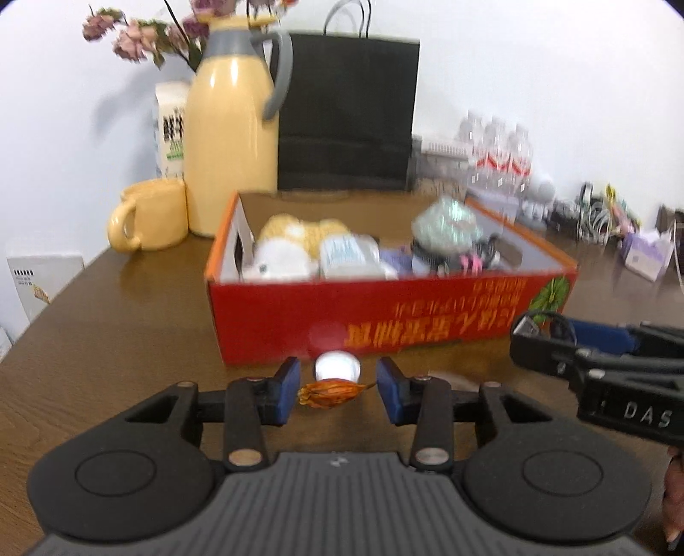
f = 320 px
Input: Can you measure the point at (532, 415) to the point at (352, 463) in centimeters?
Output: 5.6
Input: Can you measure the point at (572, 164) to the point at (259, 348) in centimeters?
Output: 87.1
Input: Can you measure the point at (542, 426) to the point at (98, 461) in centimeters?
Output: 10.4
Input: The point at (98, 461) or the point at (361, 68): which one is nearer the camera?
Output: point at (98, 461)
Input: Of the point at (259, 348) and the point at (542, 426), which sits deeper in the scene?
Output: point at (259, 348)
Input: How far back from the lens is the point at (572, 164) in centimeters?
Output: 63.4
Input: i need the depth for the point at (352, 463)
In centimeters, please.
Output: 5.8
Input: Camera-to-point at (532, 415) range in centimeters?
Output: 7.5
